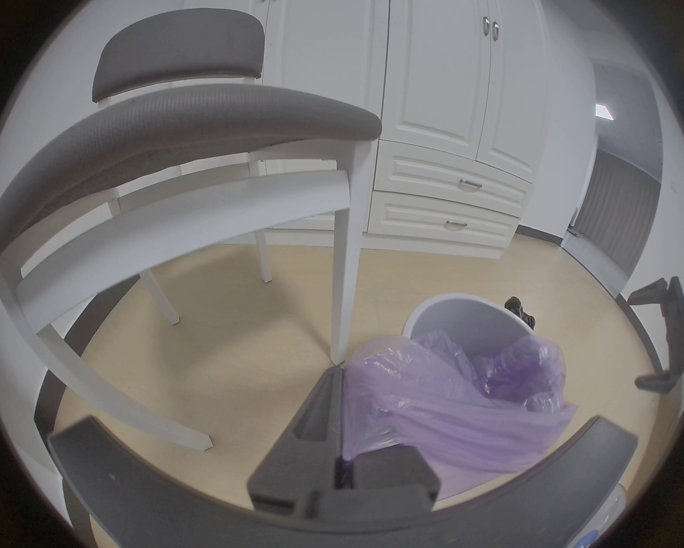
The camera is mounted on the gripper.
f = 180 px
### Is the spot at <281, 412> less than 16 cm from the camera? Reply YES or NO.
NO

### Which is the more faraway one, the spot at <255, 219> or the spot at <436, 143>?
the spot at <436, 143>

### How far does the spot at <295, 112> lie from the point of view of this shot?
about 8 cm

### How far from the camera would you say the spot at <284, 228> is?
about 76 cm

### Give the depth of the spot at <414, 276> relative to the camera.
about 69 cm

